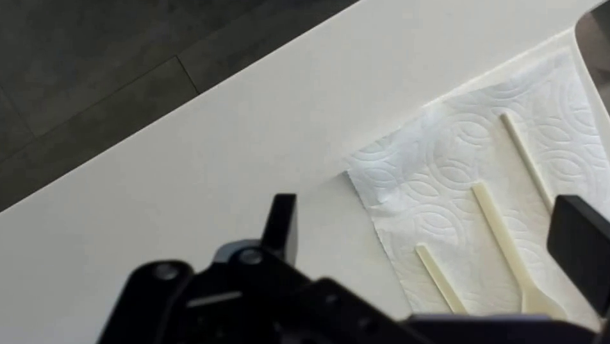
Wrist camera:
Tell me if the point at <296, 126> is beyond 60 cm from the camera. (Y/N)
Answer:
N
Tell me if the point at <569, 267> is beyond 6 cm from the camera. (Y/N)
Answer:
Y
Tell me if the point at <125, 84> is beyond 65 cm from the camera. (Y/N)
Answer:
Y
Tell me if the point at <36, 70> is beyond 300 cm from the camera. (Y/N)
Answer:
N
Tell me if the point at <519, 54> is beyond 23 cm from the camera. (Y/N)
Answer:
Y
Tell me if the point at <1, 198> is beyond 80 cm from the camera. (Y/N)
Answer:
Y
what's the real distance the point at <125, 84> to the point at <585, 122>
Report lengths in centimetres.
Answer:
119.7 cm
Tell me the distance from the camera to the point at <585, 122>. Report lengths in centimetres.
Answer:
32.8 cm
